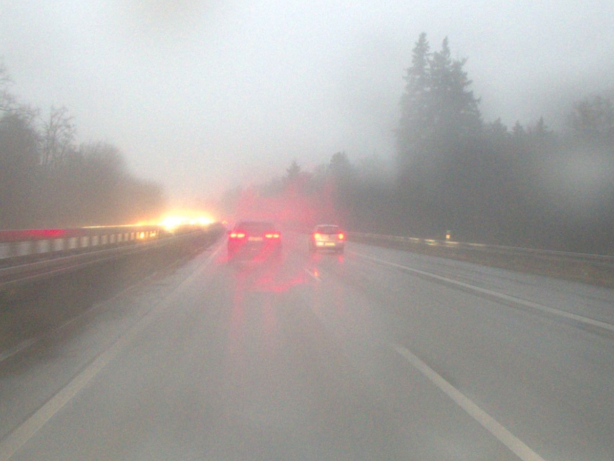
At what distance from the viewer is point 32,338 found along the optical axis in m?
9.82

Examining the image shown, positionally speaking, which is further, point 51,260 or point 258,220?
point 258,220

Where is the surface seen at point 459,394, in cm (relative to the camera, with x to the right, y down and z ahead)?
(140, 144, 770)

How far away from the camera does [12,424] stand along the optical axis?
20.3 ft

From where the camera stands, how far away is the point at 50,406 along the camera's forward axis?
22.0 feet

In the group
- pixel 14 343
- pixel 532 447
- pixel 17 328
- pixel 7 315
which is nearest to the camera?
pixel 532 447

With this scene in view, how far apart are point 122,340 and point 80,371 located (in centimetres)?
242

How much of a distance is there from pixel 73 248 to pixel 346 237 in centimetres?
2506

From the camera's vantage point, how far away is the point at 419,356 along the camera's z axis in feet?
32.1

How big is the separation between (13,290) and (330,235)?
28.6 m

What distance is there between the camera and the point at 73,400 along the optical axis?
6.95 meters

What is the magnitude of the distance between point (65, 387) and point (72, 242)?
10676 mm

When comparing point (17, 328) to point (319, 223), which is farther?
point (319, 223)

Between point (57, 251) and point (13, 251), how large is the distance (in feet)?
8.82

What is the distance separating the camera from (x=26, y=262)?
14.4m

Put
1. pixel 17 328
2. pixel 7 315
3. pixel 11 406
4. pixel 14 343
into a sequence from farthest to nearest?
pixel 7 315 → pixel 17 328 → pixel 14 343 → pixel 11 406

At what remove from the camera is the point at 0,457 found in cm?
543

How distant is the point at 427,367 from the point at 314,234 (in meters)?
32.8

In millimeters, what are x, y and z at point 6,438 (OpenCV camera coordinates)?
(-2115, 1398, 5774)

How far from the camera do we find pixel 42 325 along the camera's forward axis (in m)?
10.1

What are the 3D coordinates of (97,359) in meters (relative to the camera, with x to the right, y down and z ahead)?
(-2.38, 1.39, 9.34)

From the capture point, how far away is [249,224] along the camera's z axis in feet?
88.1

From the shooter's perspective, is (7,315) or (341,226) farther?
(341,226)
